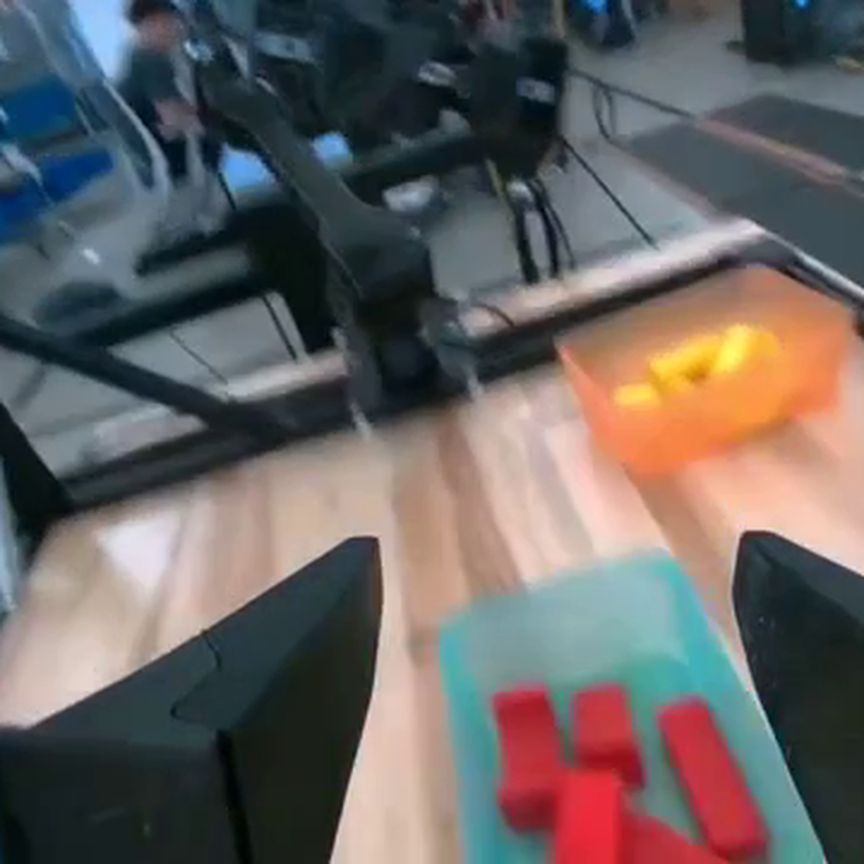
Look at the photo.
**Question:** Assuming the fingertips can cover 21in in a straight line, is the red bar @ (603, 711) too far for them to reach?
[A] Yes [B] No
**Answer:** [B]

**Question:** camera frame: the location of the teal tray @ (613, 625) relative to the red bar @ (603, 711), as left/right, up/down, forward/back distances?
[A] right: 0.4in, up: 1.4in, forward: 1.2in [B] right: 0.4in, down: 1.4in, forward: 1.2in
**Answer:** [A]

